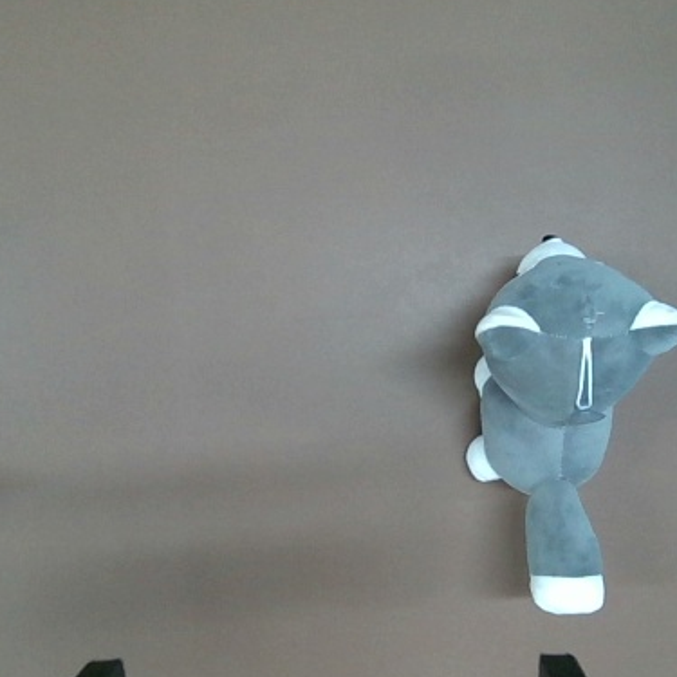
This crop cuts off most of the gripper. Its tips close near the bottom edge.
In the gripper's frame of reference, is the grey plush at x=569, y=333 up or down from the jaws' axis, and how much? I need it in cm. Up 7.7 cm.
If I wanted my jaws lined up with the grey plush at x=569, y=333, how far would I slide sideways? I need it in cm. Right 13.5 cm.
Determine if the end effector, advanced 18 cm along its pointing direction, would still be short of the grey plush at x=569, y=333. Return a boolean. True
